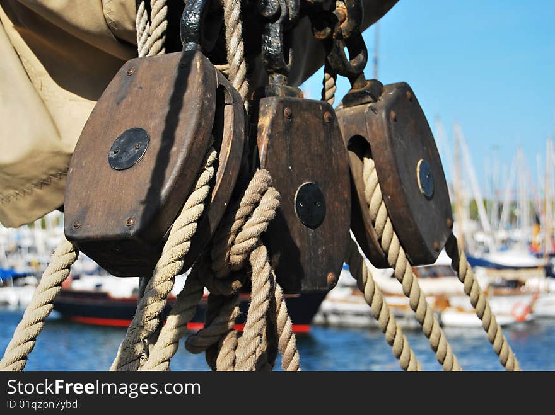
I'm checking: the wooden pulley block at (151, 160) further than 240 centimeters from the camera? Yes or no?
no
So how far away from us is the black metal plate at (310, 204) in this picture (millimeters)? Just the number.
1208
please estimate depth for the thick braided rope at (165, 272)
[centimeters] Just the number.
104.2
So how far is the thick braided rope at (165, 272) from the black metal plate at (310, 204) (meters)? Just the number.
0.235
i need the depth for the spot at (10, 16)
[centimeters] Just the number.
131.7
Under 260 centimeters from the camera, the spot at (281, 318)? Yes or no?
yes
